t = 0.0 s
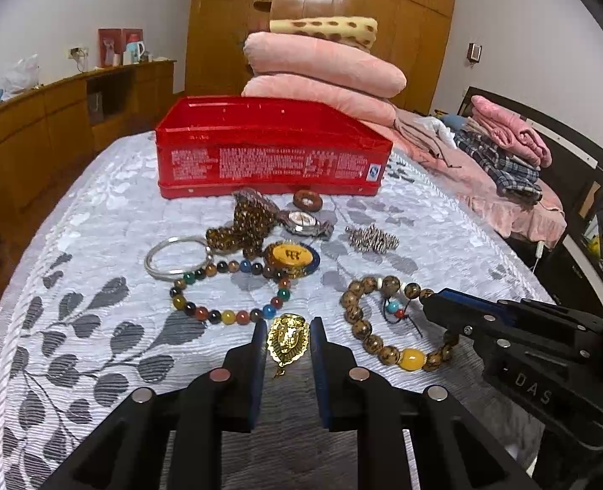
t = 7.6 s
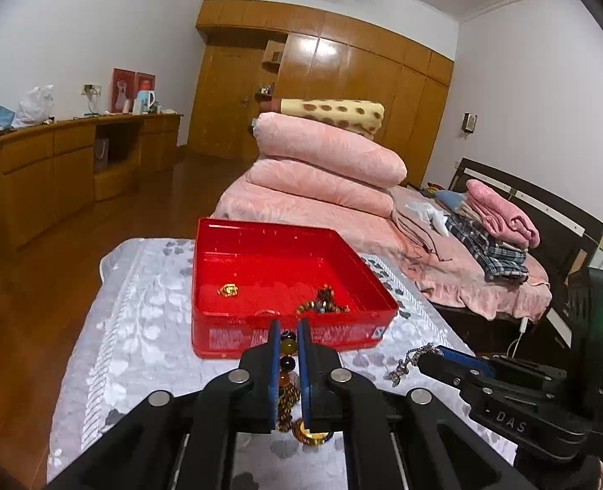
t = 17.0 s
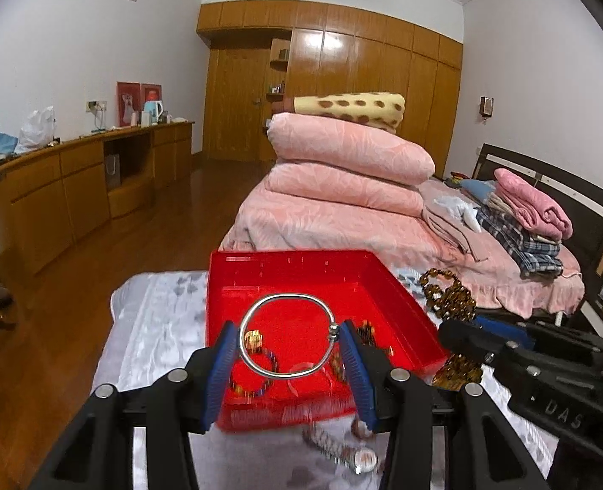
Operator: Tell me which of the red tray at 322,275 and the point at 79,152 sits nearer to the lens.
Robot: The red tray at 322,275.
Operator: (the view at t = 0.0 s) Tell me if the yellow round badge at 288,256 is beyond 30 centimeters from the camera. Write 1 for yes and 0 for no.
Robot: 0
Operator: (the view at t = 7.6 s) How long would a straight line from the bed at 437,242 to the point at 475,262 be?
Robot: About 24.5 centimeters.
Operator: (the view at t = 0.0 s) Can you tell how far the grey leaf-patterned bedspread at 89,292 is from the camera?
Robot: About 12.6 centimeters.
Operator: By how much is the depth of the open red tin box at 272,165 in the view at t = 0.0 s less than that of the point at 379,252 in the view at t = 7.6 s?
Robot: 66.7 centimeters.
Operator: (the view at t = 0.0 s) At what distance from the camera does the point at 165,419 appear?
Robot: About 5.7 centimeters.
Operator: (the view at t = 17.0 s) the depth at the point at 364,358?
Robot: About 8.6 centimeters.
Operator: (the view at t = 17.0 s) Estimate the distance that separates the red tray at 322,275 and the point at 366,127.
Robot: About 72.3 centimeters.
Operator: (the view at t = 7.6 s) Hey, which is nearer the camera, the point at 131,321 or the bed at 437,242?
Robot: The point at 131,321.
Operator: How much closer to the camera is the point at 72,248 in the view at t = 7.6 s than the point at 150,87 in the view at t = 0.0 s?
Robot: 77.0 centimeters.
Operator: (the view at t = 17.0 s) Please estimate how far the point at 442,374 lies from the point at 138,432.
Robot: About 25.7 centimeters.
